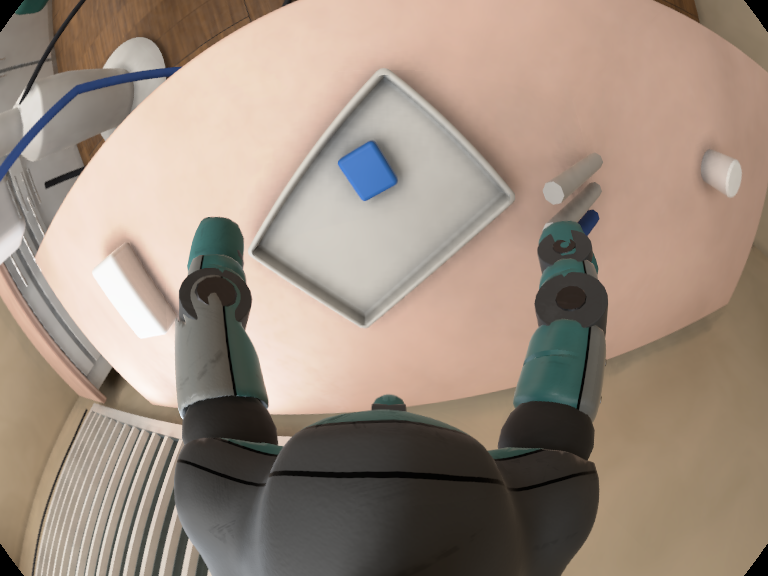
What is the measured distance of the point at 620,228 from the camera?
13.31 inches

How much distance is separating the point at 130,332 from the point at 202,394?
2.751ft

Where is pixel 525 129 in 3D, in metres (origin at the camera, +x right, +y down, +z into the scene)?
(0.175, -0.196, 0.273)

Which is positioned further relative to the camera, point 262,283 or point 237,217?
point 262,283

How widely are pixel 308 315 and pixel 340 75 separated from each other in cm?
37.0

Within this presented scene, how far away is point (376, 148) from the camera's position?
0.28 metres

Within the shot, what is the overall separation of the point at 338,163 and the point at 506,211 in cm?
22.7

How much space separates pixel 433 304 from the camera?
1.454ft

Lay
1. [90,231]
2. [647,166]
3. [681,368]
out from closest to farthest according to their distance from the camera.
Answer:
[647,166] → [90,231] → [681,368]

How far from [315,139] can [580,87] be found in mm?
349

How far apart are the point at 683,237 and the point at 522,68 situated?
19.43 inches

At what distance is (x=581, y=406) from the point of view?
4.7 cm

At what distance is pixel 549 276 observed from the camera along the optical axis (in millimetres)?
80

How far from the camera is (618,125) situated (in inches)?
9.57

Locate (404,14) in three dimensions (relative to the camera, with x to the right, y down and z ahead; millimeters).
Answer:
(23, -301, 199)

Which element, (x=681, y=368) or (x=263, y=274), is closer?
(x=263, y=274)

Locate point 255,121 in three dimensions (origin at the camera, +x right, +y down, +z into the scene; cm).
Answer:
(-15.9, -20.6, 27.6)

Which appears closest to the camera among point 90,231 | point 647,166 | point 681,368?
point 647,166

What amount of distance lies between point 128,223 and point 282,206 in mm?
342

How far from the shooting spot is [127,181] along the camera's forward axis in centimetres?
30.4

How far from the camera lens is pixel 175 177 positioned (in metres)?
0.31

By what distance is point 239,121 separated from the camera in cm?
27.4

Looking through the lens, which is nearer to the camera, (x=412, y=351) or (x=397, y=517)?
(x=397, y=517)
